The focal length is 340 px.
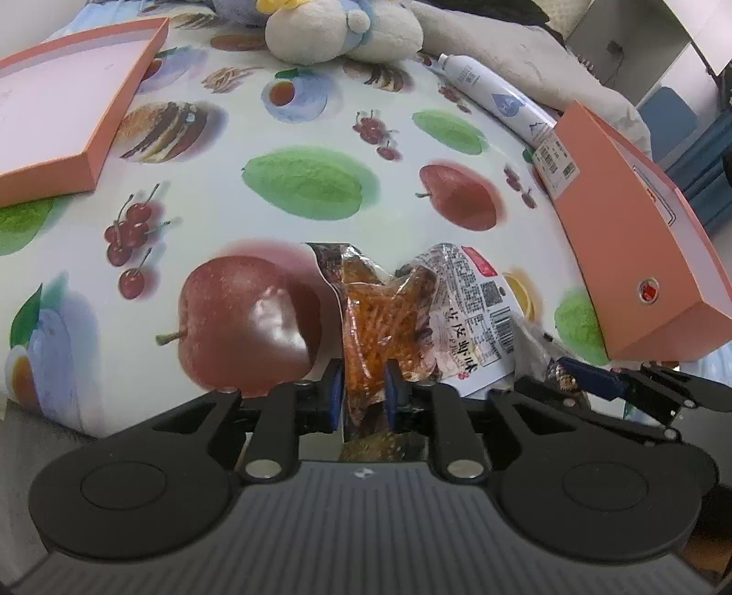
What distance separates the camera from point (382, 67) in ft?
1.356

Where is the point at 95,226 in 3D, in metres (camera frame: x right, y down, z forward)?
(-0.177, -0.040, 0.170)

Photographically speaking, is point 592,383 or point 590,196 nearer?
point 592,383

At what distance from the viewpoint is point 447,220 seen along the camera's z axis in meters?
0.285

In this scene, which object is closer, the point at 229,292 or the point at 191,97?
the point at 229,292

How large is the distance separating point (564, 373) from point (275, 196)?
0.762ft

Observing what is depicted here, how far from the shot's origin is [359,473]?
59 mm

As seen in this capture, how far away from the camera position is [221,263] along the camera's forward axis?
0.630ft

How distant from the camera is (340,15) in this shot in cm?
29.3

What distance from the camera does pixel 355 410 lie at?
5.78 inches

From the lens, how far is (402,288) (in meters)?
0.182

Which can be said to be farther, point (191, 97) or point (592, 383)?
point (191, 97)

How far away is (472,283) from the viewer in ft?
0.680

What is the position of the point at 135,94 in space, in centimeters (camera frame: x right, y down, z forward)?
(-23.3, -19.5, 24.6)

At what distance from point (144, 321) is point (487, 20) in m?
0.860

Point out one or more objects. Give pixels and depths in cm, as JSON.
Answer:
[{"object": "fruit-print cloth", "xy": [311, 179], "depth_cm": 25.5}, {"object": "orange box", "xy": [641, 228], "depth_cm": 24.8}]

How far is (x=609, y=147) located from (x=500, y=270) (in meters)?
0.210

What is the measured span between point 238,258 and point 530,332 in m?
0.190
